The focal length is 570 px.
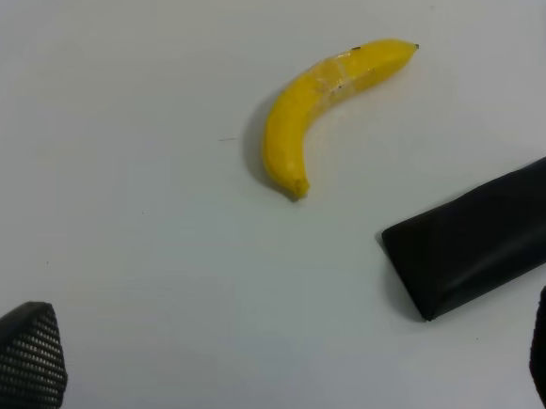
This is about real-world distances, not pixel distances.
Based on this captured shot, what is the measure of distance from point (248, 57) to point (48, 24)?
0.180m

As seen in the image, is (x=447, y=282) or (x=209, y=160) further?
(x=209, y=160)

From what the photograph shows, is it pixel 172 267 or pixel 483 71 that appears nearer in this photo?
pixel 172 267

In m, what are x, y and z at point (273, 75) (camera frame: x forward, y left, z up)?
(0.491, 0.000, 0.110)

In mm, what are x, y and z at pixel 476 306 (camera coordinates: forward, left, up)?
(382, -135, -68)

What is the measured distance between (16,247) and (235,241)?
14.8 cm

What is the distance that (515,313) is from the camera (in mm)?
380

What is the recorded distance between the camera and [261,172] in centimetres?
43.5

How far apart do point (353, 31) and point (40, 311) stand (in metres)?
0.464

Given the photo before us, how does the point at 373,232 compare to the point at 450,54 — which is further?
the point at 450,54

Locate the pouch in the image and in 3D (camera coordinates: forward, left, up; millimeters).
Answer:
(489, 240), at (374, -141, -23)

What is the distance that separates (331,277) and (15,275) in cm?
20.9

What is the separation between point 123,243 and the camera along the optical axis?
399 mm

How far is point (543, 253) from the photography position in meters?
0.382

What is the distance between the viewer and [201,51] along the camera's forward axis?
1.652 ft

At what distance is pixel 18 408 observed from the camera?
0.103 meters

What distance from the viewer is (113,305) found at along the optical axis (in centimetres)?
37.4

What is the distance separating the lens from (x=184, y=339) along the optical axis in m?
0.363
